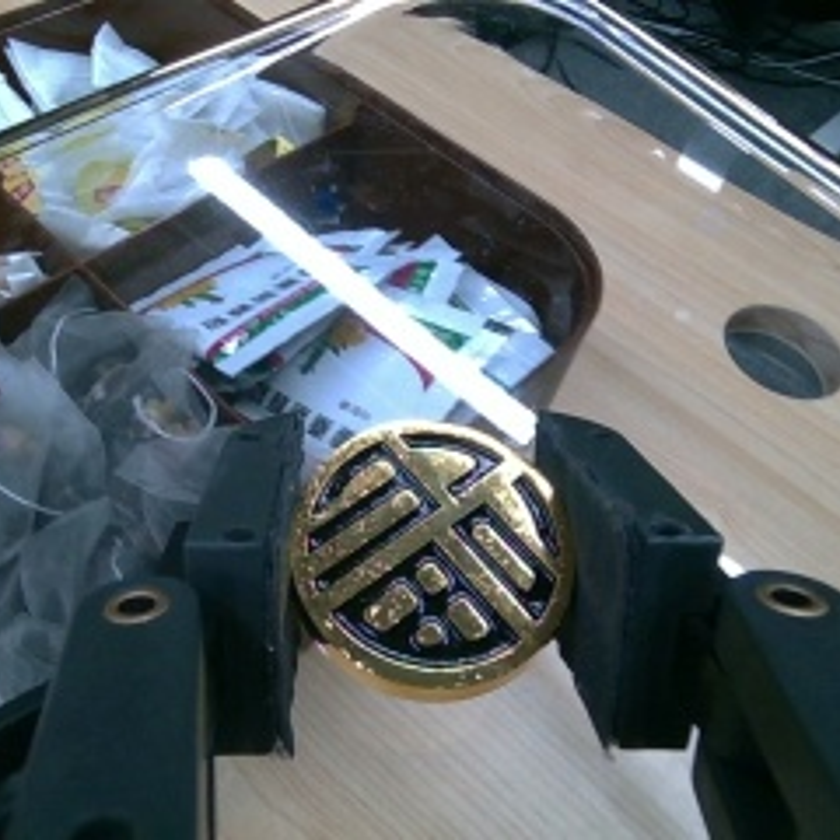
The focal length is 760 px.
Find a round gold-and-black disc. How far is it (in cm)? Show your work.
Position in the image: (432, 565)
Endpoints: (331, 459), (529, 657)
Apparent size = √((529 - 331)² + (657 - 459)²) = 280 px
True size ≈ 3.2 cm
Depth = focal length × true size / apparent size = 760 × 3.2 / 280 = 8.7 cm
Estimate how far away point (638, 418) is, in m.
0.286
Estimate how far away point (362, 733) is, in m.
0.215
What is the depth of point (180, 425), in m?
0.204
